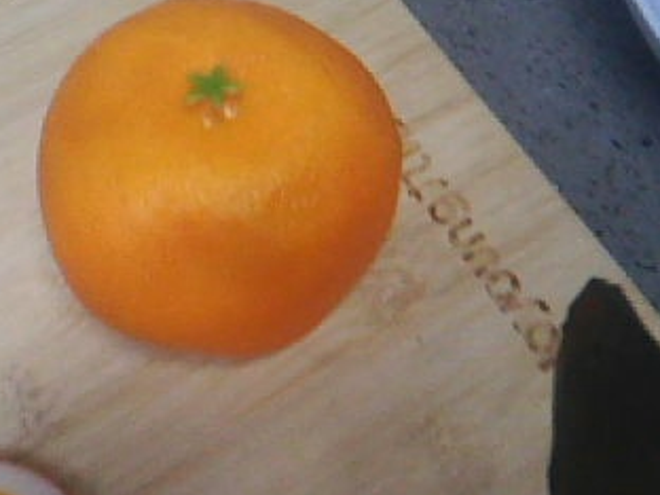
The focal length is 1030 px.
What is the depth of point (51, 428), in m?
0.222
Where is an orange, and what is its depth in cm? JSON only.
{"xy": [221, 170], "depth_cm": 18.9}
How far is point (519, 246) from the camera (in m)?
0.238
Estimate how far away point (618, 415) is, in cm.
9.5
